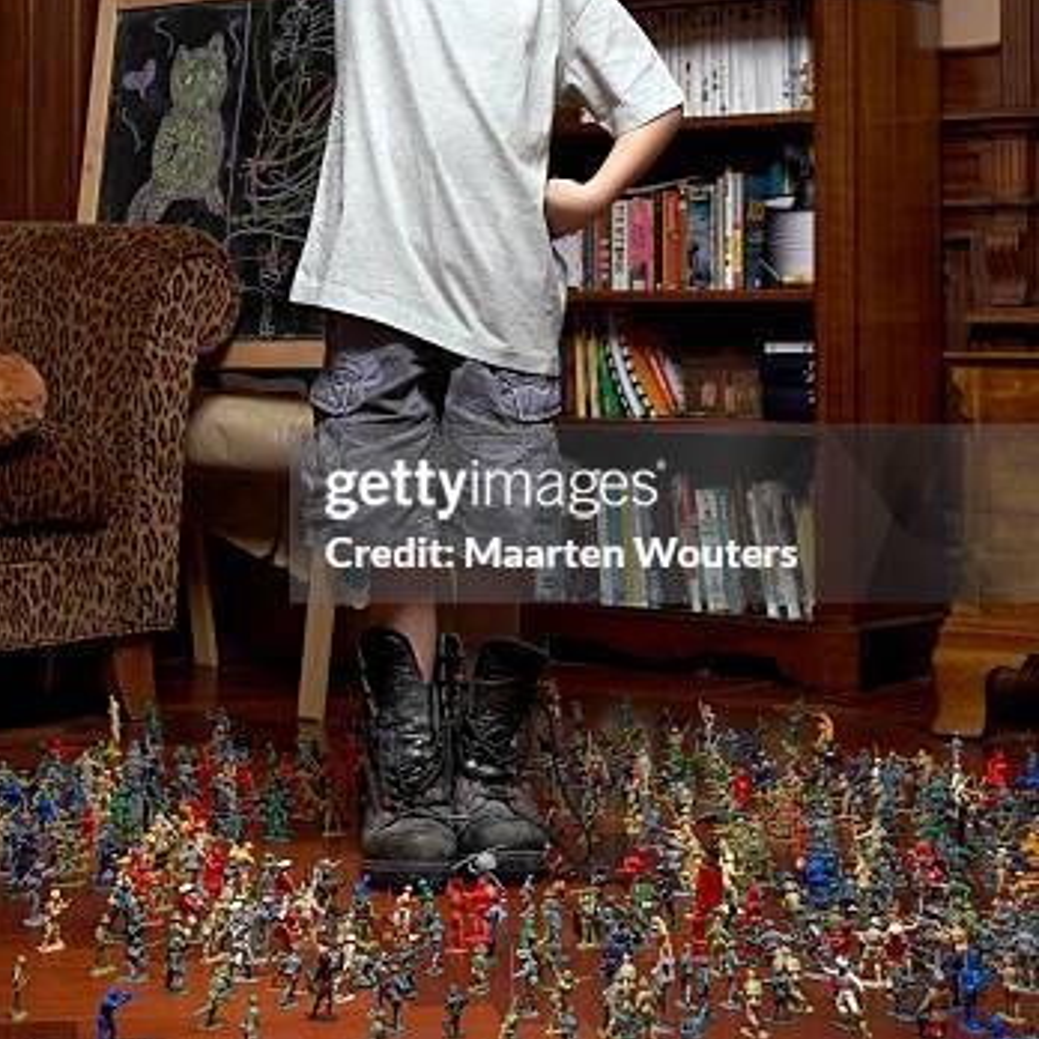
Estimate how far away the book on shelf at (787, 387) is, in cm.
401.6
